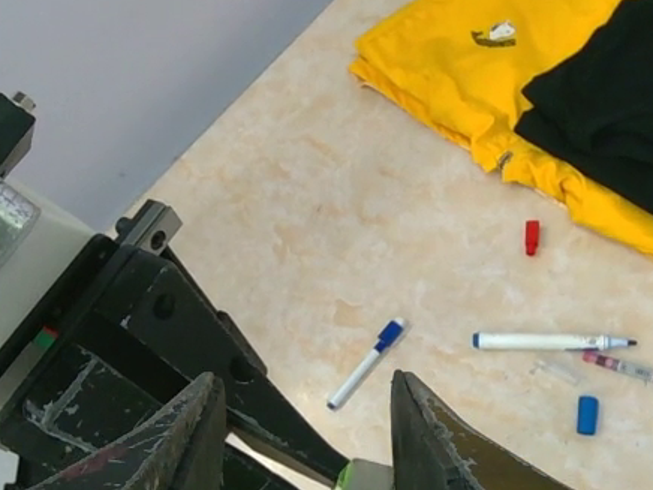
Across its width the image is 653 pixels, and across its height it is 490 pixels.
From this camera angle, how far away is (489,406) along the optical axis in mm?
572

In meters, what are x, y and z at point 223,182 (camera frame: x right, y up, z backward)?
(-0.124, 0.075, -0.791)

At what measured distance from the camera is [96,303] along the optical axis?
0.550 ft

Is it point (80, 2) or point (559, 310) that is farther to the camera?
point (80, 2)

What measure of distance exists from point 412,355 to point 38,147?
0.487m

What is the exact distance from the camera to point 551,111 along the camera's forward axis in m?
0.646

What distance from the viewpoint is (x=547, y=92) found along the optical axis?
0.658m

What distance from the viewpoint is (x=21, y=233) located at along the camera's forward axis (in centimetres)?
13.0

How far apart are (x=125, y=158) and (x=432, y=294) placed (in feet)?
1.450

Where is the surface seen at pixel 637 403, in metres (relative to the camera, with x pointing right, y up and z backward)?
(0.262, -0.134, -0.536)

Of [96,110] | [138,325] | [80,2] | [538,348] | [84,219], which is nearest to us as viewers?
[138,325]

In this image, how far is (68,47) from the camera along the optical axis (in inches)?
28.27

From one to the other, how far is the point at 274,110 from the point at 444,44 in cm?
21.7

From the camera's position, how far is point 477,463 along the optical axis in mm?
89

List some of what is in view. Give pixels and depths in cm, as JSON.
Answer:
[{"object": "yellow cloth", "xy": [454, 50], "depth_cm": 75.1}, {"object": "blue-capped pen", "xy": [367, 364], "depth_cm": 61.9}, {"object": "white pen", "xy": [550, 342], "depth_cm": 57.5}, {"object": "blue cap", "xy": [586, 412], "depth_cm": 53.5}, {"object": "red cap", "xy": [532, 236], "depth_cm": 62.4}]

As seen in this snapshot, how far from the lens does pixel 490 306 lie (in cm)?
61.6

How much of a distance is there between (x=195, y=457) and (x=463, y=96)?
0.652 m

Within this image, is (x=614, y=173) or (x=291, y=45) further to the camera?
(x=291, y=45)
